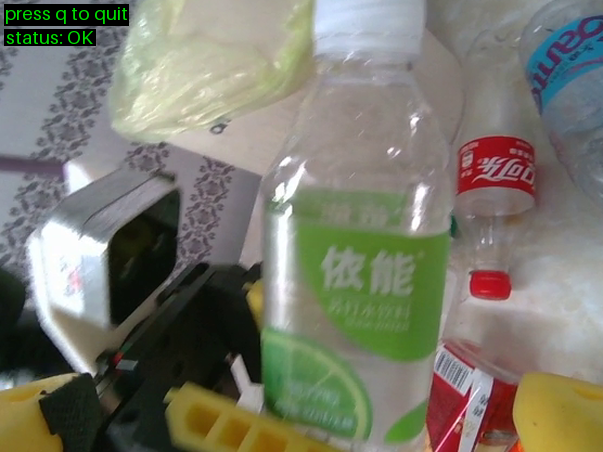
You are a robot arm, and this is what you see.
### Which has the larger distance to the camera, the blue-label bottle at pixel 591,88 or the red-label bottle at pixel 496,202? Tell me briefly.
The red-label bottle is further.

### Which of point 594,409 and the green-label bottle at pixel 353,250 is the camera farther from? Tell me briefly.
The green-label bottle at pixel 353,250 is the more distant one.

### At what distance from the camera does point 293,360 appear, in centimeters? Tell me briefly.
It's roughly 13.4 centimeters from the lens.

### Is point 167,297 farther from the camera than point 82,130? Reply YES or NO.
NO

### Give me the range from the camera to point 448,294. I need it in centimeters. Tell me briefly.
39.9 centimeters or so.

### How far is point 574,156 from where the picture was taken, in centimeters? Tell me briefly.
Depth: 29.1 centimeters.

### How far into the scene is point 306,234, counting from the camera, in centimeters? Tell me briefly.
About 12.2 centimeters from the camera.

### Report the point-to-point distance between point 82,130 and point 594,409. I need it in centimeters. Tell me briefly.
80.0 centimeters

